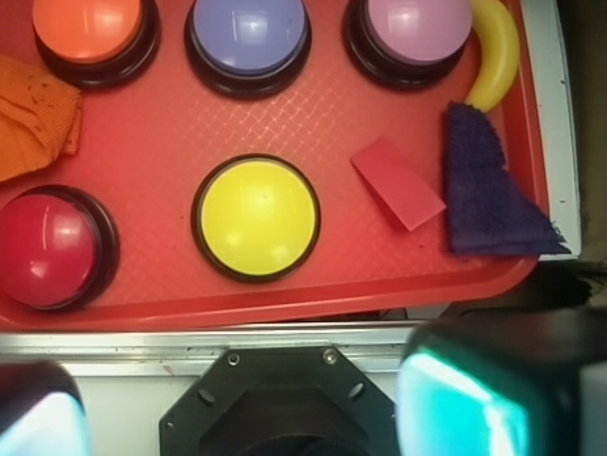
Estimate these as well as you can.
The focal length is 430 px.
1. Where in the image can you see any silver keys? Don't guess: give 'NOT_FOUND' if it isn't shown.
NOT_FOUND
2. Check whether the distance from the camera to the small flat red block is below 20 cm. Don't guess: give 'NOT_FOUND' if it isn't shown.
no
3. How far from the camera would you say the yellow button is? Don't guess: give 'NOT_FOUND' if it isn't shown.
27.0 cm.
4. Is it more than 50 cm from the camera to point (54, 144)?
no
5. Which is farther out, point (526, 55) or the red button at (45, 250)? Don't guess: give 'NOT_FOUND' if it isn't shown.
That would be point (526, 55).
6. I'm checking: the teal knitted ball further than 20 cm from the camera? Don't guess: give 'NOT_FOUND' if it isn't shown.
NOT_FOUND
7. Locate the dark blue cloth and estimate the distance from the camera (cm). Don't guess: give 'NOT_FOUND' if it isn't shown.
(492, 186), 30.9 cm
